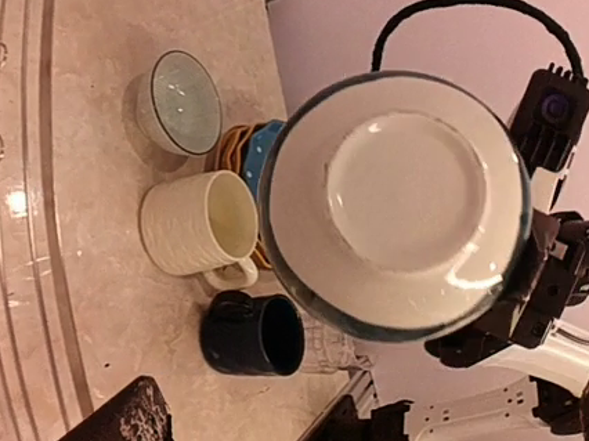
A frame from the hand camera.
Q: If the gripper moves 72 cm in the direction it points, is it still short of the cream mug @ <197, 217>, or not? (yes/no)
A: no
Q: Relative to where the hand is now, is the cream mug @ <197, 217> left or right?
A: left
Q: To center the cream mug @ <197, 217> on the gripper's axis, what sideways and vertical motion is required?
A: 15.4 cm to the left; 14.5 cm down
